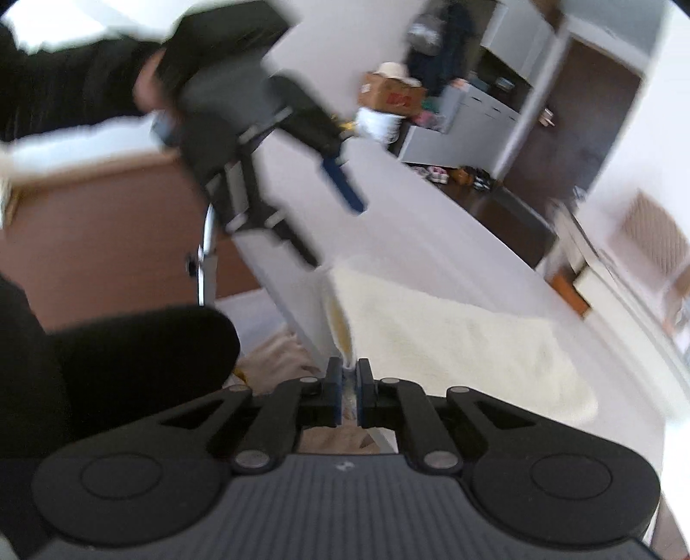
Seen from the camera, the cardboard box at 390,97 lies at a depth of 182.4 centimetres.
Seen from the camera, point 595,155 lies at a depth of 227.5 centimetres.
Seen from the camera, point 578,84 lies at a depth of 213.2 centimetres.
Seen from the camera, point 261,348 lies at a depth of 52.5 centimetres.
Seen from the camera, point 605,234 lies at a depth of 134.8 centimetres.
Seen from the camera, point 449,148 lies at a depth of 246.6 centimetres.
